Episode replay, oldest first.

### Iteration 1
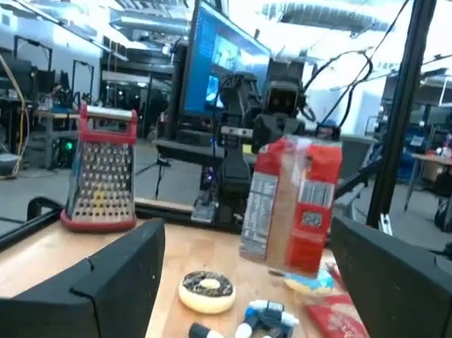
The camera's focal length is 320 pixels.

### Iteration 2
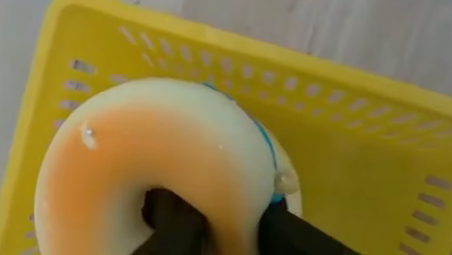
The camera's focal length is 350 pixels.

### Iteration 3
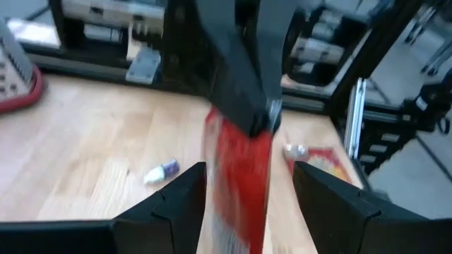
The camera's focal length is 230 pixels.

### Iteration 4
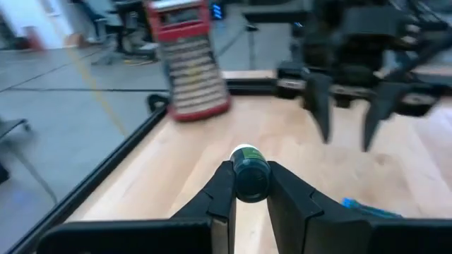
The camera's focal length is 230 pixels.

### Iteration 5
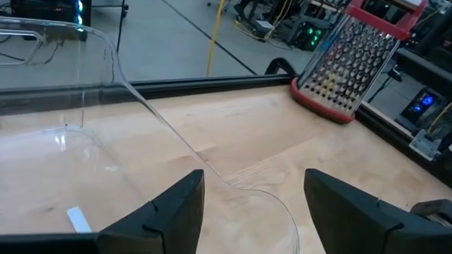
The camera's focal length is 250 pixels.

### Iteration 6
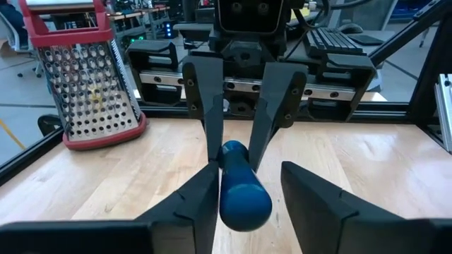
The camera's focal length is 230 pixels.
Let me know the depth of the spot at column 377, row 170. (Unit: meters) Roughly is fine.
Roughly 0.3 m

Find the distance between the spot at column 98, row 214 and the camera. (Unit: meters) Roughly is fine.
Roughly 0.3 m

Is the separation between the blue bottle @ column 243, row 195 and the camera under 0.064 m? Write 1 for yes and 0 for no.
0

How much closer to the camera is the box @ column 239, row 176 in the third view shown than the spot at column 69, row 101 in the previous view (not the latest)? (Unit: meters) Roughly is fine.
0.2 m

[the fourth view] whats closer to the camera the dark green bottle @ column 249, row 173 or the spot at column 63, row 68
The dark green bottle @ column 249, row 173

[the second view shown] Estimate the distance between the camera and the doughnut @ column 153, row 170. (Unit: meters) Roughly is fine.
Roughly 0.1 m

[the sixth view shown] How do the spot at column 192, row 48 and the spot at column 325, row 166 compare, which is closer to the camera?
The spot at column 325, row 166

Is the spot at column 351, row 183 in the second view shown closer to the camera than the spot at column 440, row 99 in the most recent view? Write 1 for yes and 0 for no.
1

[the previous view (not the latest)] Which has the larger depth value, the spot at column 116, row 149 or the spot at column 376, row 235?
The spot at column 116, row 149

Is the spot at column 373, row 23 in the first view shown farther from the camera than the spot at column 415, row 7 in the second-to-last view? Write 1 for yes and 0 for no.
1

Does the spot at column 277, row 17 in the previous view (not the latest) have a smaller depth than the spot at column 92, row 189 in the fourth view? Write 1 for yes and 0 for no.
0

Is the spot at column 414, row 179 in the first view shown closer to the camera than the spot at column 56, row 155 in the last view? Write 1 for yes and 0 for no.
0

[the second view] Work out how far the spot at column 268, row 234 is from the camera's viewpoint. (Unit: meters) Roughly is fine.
Roughly 0.1 m

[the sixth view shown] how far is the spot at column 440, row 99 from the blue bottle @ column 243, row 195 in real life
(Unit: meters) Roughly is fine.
Roughly 0.5 m

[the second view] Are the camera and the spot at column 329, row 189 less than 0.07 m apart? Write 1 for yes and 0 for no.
0

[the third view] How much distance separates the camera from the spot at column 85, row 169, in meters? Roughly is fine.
Roughly 0.3 m

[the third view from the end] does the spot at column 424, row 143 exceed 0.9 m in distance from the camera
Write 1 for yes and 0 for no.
0

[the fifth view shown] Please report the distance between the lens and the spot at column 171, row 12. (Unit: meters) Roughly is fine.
Roughly 3.7 m

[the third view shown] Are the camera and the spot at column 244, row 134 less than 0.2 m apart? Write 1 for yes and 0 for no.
1

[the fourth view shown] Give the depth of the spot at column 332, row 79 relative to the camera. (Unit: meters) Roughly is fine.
Roughly 0.3 m

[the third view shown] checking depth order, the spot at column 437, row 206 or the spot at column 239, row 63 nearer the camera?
The spot at column 239, row 63

